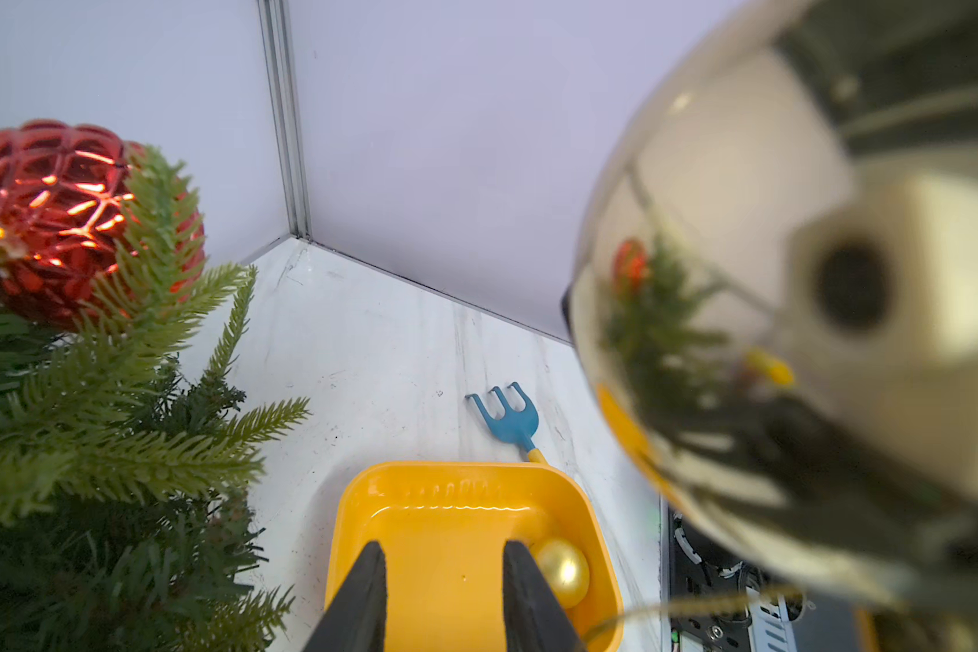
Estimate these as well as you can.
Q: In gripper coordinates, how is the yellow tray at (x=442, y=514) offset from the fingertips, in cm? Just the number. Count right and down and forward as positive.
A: -1, 26, 24
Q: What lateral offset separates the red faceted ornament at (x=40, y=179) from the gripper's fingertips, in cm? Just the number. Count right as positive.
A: -10
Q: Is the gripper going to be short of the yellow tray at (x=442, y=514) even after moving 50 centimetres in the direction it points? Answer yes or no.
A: no
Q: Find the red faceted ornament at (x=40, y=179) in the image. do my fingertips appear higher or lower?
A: lower
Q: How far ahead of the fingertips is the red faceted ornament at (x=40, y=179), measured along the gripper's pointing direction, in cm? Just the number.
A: 4
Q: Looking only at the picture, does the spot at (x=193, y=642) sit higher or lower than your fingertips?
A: lower
